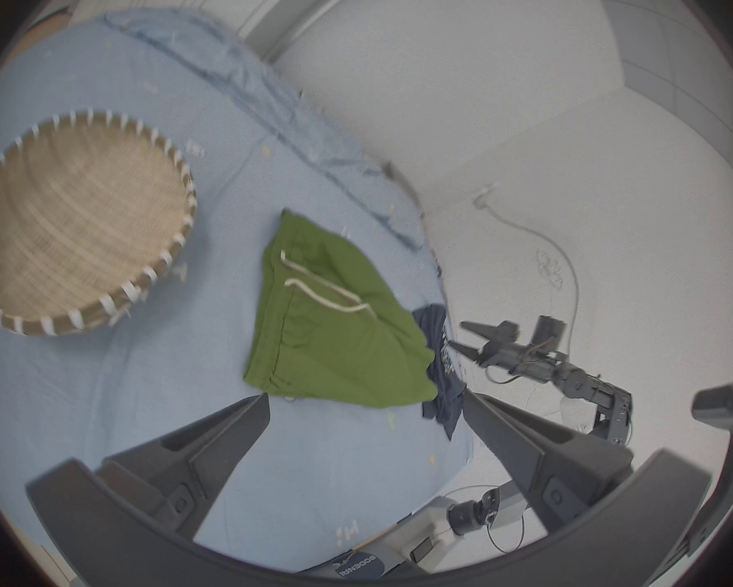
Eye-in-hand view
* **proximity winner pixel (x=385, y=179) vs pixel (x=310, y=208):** pixel (x=310, y=208)
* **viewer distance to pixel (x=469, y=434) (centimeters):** 70.5
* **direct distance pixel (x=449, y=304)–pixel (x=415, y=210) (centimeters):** 52.3
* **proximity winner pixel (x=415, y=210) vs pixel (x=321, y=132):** pixel (x=321, y=132)
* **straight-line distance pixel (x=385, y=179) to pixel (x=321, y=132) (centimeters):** 35.7
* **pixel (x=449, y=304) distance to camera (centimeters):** 109.7
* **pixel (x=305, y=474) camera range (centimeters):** 23.2
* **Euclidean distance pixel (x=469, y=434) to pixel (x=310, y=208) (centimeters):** 96.3
